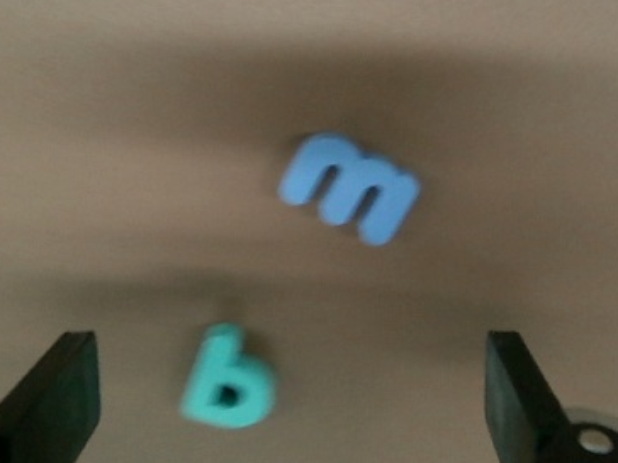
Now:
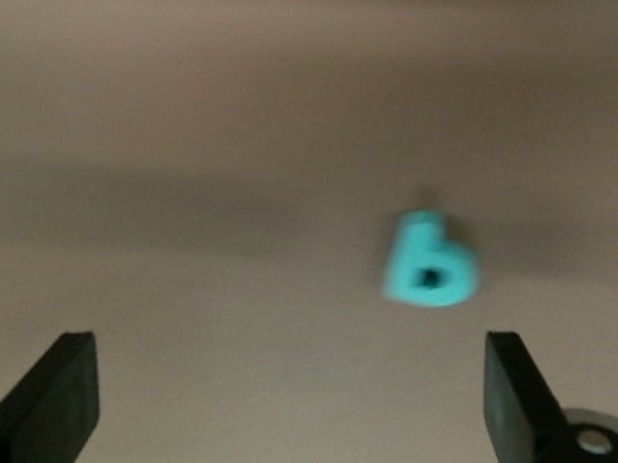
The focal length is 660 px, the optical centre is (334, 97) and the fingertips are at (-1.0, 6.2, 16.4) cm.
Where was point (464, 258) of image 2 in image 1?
[262, 376]
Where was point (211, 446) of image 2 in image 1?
out of view
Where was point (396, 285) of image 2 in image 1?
[194, 403]
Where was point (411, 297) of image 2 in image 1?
[208, 417]
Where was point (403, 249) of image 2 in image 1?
[204, 363]
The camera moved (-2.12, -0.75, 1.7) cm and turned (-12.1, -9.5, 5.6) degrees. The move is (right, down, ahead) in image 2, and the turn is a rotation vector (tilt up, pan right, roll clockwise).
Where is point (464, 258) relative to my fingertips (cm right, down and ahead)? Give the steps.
Match in image 1: (262, 376)
Lens distortion: small
Corrected for the turn = (262, 376) rotated by (12.1, 9.5, -5.6) degrees = (392, 223)
Parallax in x = 392 - 464 = -72 px
Pixels from centre = 392 - 334 = 58 px
Depth = (focal length × move right - pixels from centre × move ahead) / parallax = (660 × (-2.12) - 58 × 1.7) / (-72) = (-1399.2 - 98.6) / (-72) = -1497.8 / (-72) = 20.8 cm
Right of the camera = (x - centre x) × depth / focal length = (464 - 334) × 20.8 / 660 = 4.1 cm
Down from the camera = (y - centre y) × depth / focal length = (258 - 97) × 20.8 / 660 = 5.1 cm
From the fingertips = (right, down, depth) - fingertips = (4.1, 5.1, 20.8) - (-1.0, 6.2, 16.4) = (5.1, -1.1, 4.4) cm
Is that point where the fingertips would close? no
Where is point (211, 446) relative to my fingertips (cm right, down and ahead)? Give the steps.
Match in image 1: out of view, so can't triangulate
Depth by eye ≈ 26.3 cm
Right of the camera ≈ -5.0 cm
Down from the camera ≈ 14.1 cm
From the fingertips = (right, down, depth) - fingertips = (-5.0, 14.1, 26.3) - (-1.0, 6.2, 16.4) = (-4.0, 7.9, 9.9) cm
Is that point where the fingertips would close? no
